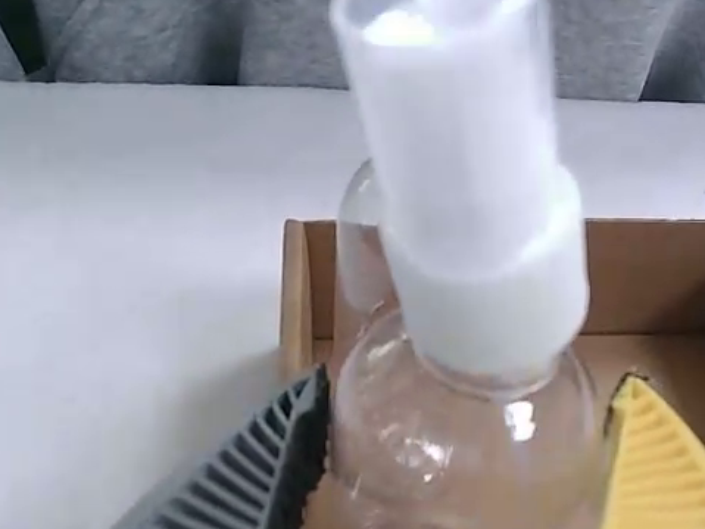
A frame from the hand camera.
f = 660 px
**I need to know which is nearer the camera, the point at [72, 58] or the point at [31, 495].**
The point at [31, 495]

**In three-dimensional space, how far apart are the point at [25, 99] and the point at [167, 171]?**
~9.9 cm

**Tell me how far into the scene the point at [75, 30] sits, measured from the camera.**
~36.9 cm

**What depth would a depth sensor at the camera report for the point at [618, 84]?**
~37.4 cm

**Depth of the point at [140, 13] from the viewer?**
~35.7 cm

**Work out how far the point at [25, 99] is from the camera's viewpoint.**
~36.7 cm

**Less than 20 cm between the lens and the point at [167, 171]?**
No

